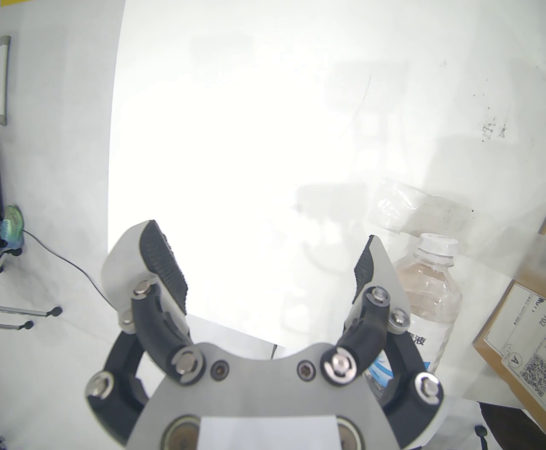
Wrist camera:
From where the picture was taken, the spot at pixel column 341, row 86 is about 18.9 cm away.
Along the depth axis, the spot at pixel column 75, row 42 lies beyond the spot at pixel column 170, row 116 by 63.2 cm.
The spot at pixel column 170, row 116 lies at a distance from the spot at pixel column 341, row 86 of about 18.6 cm.
